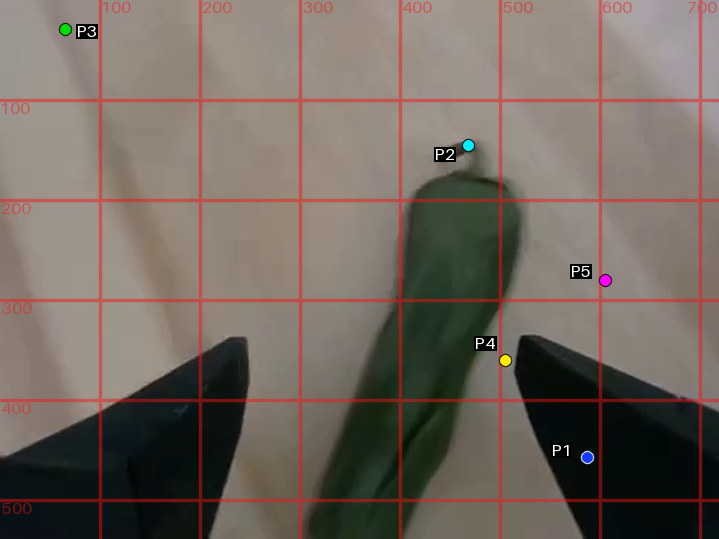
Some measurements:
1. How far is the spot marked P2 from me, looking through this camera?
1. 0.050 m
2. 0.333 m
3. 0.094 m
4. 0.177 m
4
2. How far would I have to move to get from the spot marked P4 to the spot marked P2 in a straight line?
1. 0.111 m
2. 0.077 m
2
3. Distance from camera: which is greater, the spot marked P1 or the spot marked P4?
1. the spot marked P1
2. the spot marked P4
2
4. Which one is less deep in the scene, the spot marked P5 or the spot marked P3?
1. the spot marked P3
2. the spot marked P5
2
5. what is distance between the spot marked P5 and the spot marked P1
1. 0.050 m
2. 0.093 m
2
